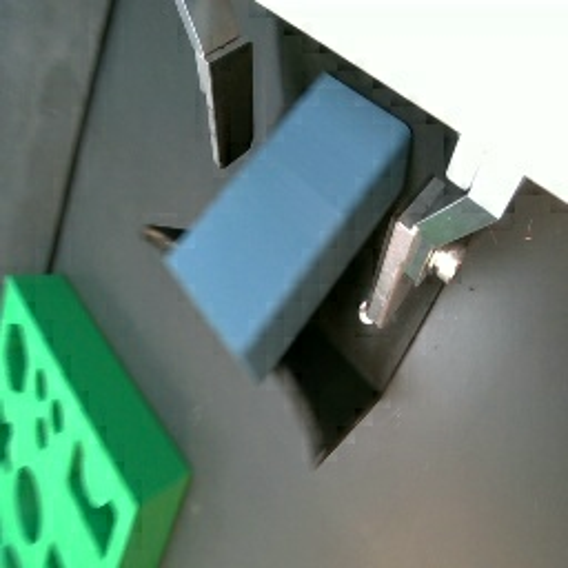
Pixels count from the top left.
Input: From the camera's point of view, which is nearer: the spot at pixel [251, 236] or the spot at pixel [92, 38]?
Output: spot at pixel [251, 236]
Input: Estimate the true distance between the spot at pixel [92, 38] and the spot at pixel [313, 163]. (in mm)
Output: 275
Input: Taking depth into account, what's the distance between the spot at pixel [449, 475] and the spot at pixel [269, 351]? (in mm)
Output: 108
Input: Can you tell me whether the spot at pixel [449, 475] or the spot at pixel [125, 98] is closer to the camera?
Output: spot at pixel [449, 475]
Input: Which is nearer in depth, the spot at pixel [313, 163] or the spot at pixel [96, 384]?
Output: spot at pixel [313, 163]
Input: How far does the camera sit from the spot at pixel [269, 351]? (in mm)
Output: 136
